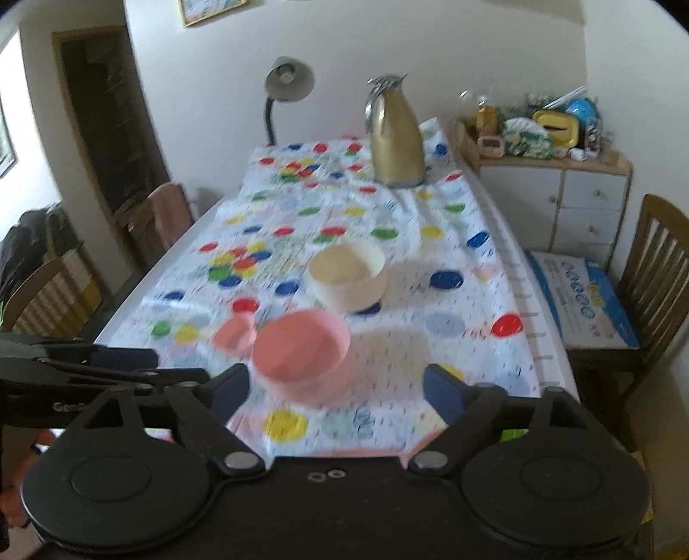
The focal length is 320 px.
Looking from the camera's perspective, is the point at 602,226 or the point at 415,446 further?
the point at 602,226

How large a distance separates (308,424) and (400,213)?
48.0 centimetres

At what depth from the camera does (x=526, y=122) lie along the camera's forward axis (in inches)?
30.68

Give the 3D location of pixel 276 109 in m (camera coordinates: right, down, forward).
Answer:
(-0.242, -0.717, 1.088)

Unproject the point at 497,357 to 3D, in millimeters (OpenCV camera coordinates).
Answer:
(189, 77, 344)

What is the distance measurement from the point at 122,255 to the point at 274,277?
2.198m

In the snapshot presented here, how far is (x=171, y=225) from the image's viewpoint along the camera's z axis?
1238mm

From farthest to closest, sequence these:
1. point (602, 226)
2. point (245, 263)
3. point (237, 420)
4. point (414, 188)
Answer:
point (602, 226) > point (414, 188) > point (245, 263) > point (237, 420)

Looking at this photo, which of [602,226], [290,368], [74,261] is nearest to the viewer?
[290,368]

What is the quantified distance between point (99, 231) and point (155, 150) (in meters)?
1.067

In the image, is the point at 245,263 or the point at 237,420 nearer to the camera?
the point at 237,420

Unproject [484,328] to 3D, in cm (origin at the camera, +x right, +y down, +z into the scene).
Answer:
(18.9, 4.5, 38.5)

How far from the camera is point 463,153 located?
34.87 inches

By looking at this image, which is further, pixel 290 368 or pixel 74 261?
pixel 74 261

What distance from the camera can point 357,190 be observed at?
2.508 ft

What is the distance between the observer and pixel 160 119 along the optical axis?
1136 mm

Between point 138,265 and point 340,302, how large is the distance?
99.33 inches

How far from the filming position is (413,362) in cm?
36.6

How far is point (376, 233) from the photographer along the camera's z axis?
0.612 metres

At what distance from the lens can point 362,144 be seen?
3.215 ft

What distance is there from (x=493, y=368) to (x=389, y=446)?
0.494ft

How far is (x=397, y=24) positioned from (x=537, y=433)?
1.260m

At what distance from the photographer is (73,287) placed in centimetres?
106.9
